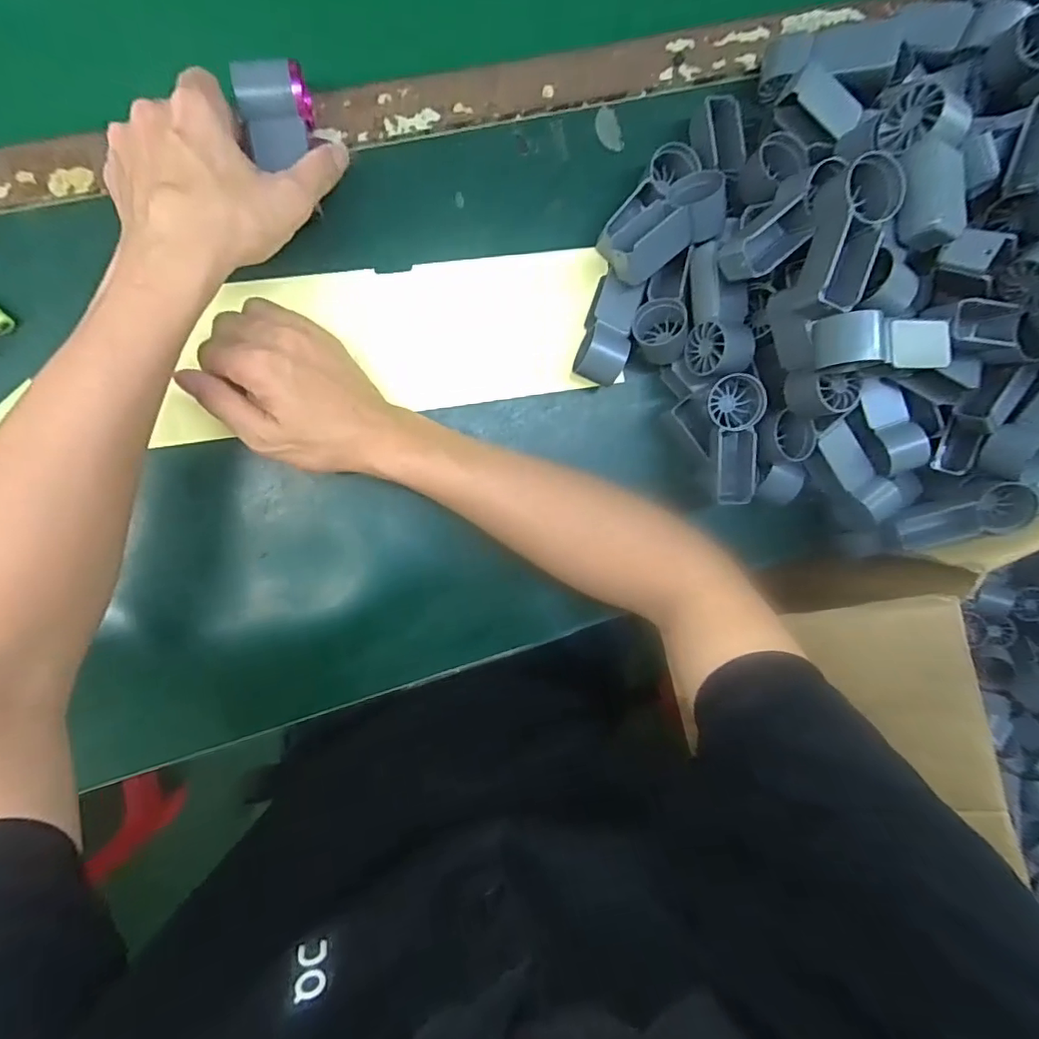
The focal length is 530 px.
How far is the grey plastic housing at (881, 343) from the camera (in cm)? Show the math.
Edge pixels: (810, 340), (951, 340)
Real span: about 9.1 cm
Apparent span = 951 - 810 = 141 px
Distance = focal length * real span / apparent span = 530 * 9.1 / 141 = 34.2 cm
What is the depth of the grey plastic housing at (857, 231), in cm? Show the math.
Edge pixels: (881, 151), (816, 309)
Real span: about 10.8 cm
Apparent span = sqrt((881 - 816)^2 + (309 - 151)^2) = 171 px
Distance = focal length * real span / apparent span = 530 * 10.8 / 171 = 33.5 cm
